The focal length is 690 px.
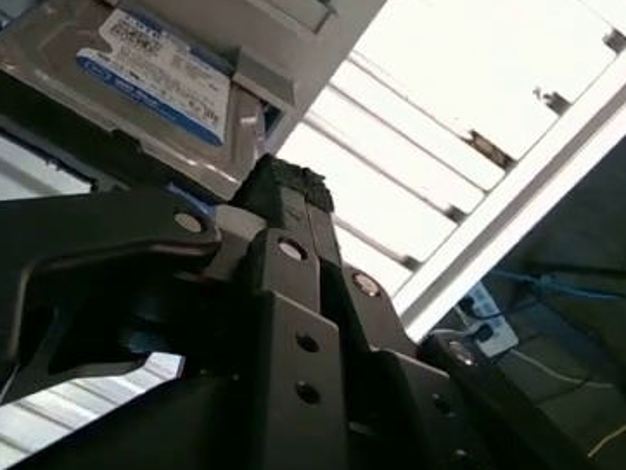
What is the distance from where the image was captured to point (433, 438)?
91 millimetres

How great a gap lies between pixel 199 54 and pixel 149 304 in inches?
9.13

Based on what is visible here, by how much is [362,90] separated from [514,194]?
108 millimetres

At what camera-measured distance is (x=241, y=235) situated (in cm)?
13.4

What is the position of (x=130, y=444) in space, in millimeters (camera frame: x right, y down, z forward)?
(-21, 24, 75)

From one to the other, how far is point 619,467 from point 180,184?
178.1 centimetres

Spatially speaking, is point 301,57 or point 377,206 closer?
point 301,57

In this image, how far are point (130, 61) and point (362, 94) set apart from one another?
0.477ft

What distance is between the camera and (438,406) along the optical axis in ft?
0.33

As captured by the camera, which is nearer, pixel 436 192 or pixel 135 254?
pixel 135 254

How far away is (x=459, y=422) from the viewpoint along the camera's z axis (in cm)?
9.8

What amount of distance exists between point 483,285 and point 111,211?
1.37 meters

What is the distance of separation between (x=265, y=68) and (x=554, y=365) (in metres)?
1.37

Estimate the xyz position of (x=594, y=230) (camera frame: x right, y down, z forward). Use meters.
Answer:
(0.543, -0.008, 1.394)

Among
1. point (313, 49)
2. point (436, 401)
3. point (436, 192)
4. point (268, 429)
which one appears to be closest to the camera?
point (268, 429)

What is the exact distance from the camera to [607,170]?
133.6 centimetres

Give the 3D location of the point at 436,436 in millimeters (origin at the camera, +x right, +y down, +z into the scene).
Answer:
(16, 26, 92)

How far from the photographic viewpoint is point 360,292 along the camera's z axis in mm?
132

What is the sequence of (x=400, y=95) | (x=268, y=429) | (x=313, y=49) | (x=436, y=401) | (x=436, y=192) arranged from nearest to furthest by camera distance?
(x=268, y=429), (x=436, y=401), (x=313, y=49), (x=400, y=95), (x=436, y=192)

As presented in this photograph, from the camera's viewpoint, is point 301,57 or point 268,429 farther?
point 301,57

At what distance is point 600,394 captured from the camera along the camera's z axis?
158.9 cm

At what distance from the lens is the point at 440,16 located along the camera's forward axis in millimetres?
348

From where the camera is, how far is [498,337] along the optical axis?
1.49 metres
